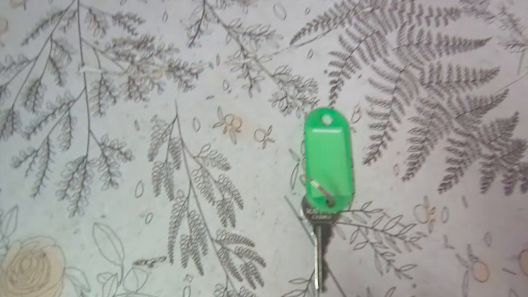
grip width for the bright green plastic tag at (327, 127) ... 21mm
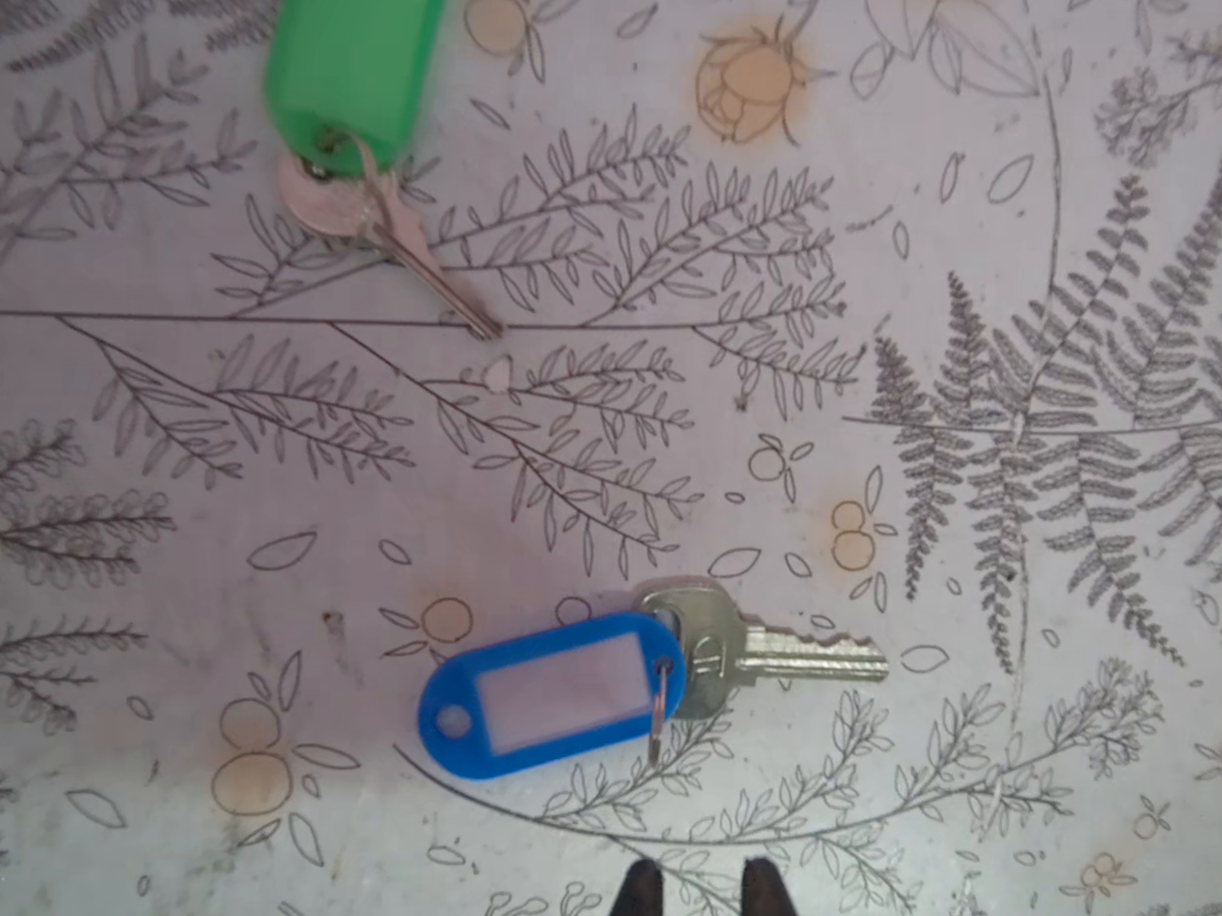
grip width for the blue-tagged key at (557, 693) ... 22mm
